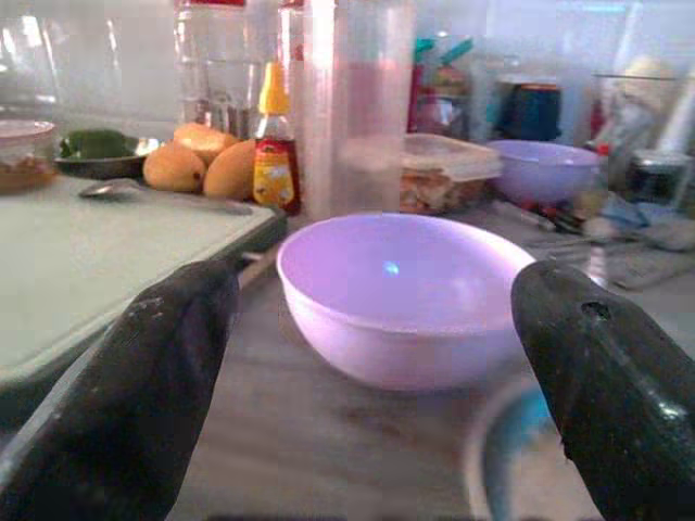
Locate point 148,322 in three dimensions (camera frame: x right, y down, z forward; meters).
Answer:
(-0.031, 0.009, 0.066)

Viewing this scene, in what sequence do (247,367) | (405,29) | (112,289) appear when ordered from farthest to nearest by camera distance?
(405,29)
(112,289)
(247,367)

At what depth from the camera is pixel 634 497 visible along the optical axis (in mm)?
62

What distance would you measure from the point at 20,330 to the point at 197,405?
0.223 metres

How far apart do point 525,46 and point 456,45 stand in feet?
0.319

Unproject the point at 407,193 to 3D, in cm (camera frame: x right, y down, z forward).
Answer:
(5.9, -7.0, 46.2)

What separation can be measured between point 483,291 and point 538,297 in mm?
179

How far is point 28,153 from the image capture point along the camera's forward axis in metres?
0.447

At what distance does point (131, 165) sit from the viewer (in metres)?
0.559

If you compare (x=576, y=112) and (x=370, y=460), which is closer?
(x=370, y=460)

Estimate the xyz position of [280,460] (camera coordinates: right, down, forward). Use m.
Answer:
(-0.031, 0.087, 0.192)

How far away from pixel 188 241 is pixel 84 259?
0.074 metres

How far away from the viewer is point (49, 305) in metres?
0.260

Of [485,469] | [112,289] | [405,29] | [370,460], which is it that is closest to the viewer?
[485,469]

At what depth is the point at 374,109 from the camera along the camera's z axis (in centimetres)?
35.8

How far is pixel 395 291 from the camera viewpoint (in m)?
0.283

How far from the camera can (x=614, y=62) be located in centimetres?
59.9

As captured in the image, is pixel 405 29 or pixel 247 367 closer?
pixel 247 367

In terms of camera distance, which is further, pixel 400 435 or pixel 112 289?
pixel 112 289

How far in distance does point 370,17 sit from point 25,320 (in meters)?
0.304

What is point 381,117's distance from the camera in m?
0.364

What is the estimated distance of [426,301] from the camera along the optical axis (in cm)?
27.9

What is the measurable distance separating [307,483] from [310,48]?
309 millimetres
